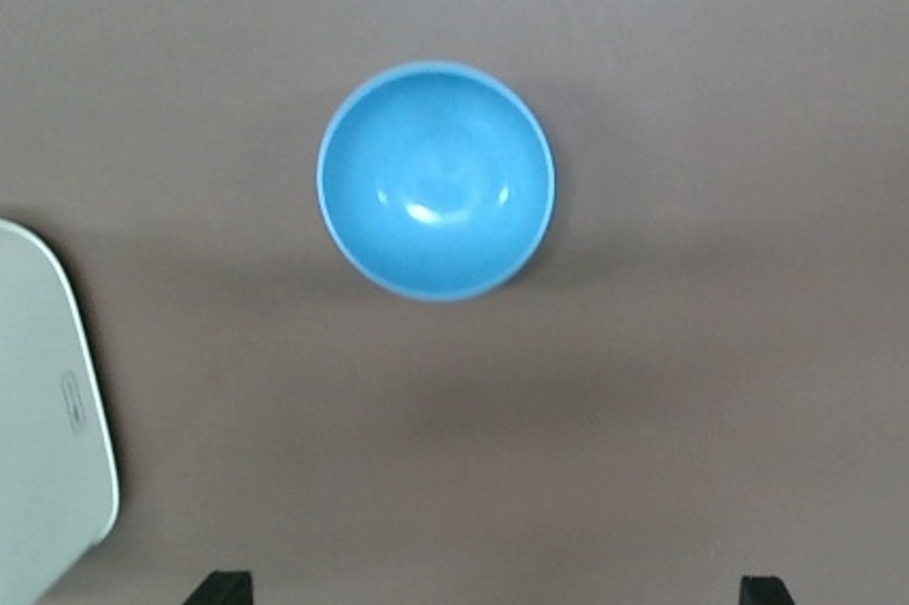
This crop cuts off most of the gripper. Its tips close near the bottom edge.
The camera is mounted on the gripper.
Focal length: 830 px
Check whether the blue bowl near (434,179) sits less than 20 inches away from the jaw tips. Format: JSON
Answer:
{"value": true}
